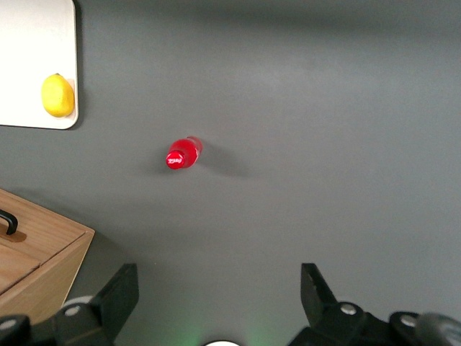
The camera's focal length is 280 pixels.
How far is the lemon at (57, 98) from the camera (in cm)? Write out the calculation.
True size ≈ 8.3 cm
Opposite edges: (57, 73), (57, 117)
Apparent size = 117 - 73 = 44 px
Distance from the camera = focal length × true size / apparent size = 280 × 8.3 / 44 = 52.8 cm
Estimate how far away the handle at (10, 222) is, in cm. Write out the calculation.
True size ≈ 4.1 cm
Opposite edges: (6, 211), (14, 233)
Apparent size = √((14 - 6)² + (233 - 211)²) = 23 px
Distance from the camera = focal length × true size / apparent size = 280 × 4.1 / 23 = 49.9 cm
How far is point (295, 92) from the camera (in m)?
0.590
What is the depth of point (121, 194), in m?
0.619
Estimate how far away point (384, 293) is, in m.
0.692
